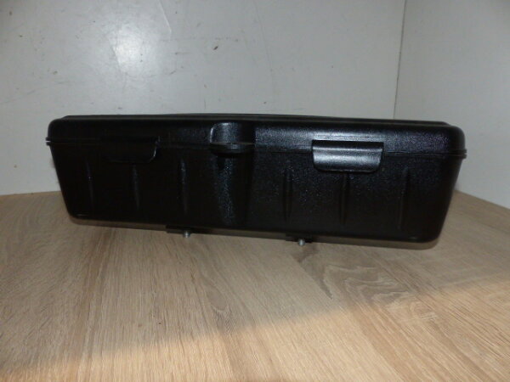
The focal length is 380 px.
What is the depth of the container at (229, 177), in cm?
43.8
